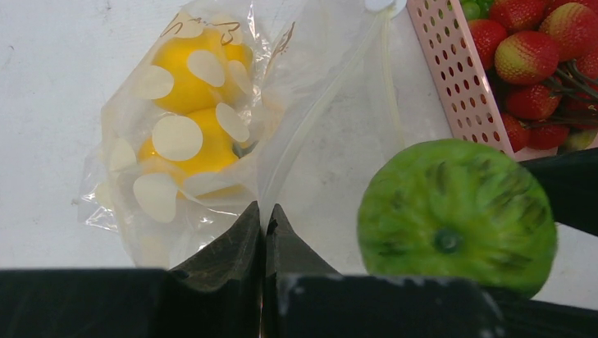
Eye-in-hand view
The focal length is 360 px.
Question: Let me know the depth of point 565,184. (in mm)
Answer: Roughly 142 mm.

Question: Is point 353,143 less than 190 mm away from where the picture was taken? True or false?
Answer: False.

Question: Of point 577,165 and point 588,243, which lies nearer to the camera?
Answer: Point 577,165.

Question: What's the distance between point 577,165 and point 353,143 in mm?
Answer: Roughly 209 mm.

